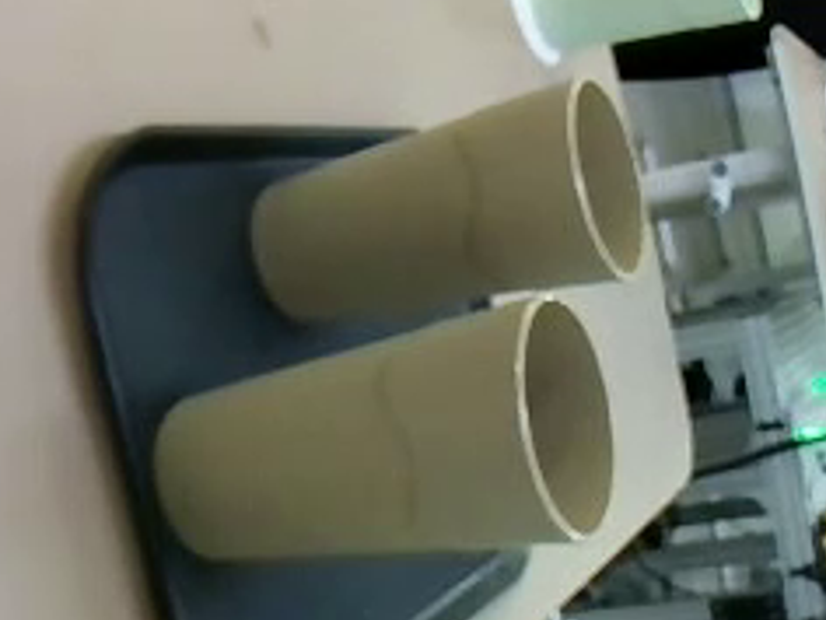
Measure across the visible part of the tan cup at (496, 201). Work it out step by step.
Physical size ~ 16.9 cm
Edge pixels: (257, 255), (636, 171)
Size in pixels = sqrt((636 - 257)**2 + (255 - 171)**2) = 388 px
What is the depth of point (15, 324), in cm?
41.6
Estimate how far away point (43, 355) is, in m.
0.427
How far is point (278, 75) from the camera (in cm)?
58.8
